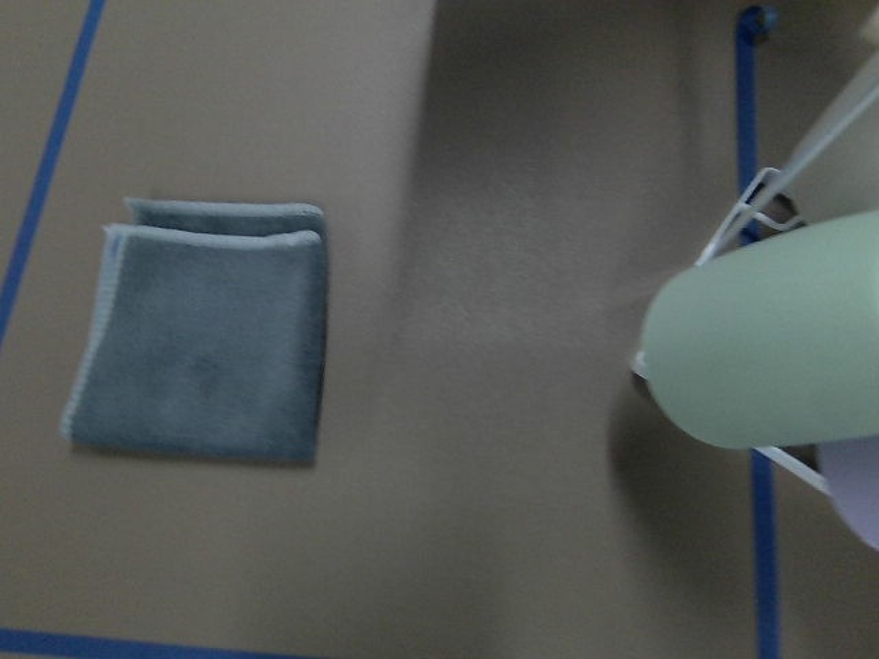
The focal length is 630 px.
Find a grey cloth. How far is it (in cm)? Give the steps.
Pixel: (202, 363)
Edge pixels: (188, 453), (206, 203)
Apparent span = sqrt((206 - 188)^2 + (453 - 203)^2) = 251 px
Physical span: about 13.4 cm
Distance = focal length * physical span / apparent span = 630 * 13.4 / 251 = 33.6 cm
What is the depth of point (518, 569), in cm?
29.8
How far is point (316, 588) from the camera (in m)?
0.300
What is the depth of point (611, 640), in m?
0.288
